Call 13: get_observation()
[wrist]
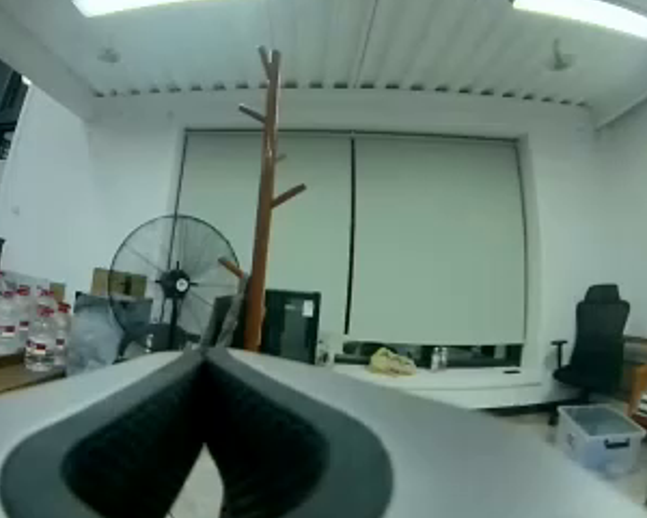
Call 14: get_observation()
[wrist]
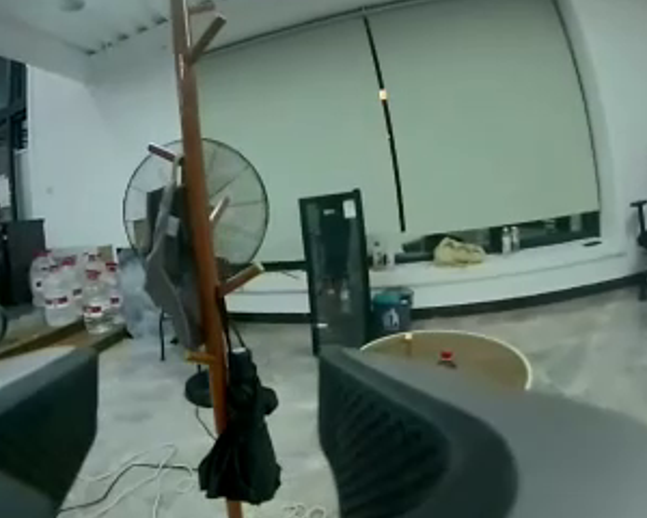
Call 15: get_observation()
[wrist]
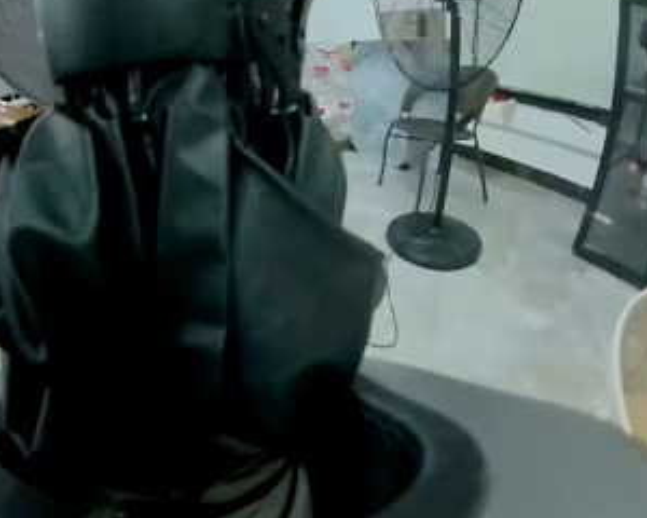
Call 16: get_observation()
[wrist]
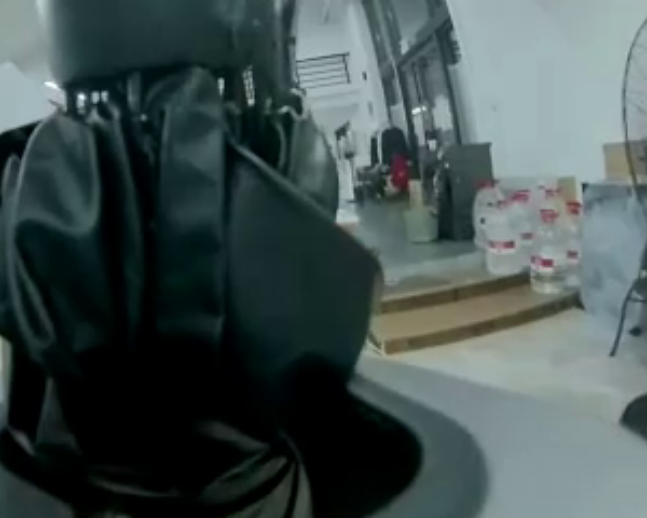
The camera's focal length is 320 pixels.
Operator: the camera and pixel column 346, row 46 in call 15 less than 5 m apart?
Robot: yep
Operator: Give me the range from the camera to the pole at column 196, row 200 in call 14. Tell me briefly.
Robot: Its depth is about 0.47 m.
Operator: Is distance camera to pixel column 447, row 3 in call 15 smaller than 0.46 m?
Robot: nope
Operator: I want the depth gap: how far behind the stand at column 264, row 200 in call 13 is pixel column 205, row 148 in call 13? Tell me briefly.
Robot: About 2.39 m further away.
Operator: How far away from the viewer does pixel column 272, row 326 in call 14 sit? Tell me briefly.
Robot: Roughly 2.81 m.
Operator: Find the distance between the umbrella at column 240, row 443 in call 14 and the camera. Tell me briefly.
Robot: 0.50 m from the camera.
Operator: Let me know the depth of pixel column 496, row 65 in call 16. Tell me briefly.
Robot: It's roughly 3.03 m from the lens.
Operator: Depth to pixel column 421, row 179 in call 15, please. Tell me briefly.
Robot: Somewhere near 1.65 m.
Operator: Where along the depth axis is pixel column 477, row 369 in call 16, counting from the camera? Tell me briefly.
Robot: It's roughly 1.79 m from the lens.
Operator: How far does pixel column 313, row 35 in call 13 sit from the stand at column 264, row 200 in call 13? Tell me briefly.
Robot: My estimate is 2.13 m.
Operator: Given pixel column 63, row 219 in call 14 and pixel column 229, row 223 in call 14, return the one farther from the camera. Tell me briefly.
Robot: It would be pixel column 63, row 219 in call 14.
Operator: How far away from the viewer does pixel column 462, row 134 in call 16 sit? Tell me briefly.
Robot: About 4.56 m.
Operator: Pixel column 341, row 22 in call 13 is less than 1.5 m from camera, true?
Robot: nope
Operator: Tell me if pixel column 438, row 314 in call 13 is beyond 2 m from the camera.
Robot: yep
